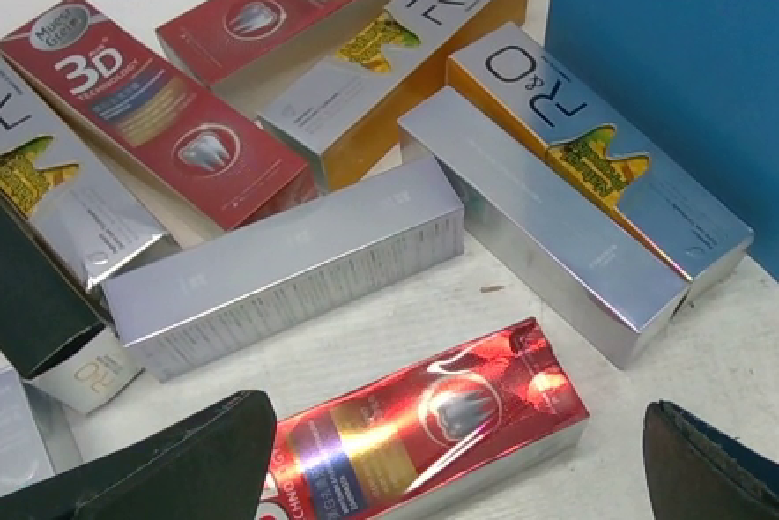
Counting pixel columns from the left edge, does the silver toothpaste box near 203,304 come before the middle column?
Yes.
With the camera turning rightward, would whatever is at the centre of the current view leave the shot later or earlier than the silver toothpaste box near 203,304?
Later.
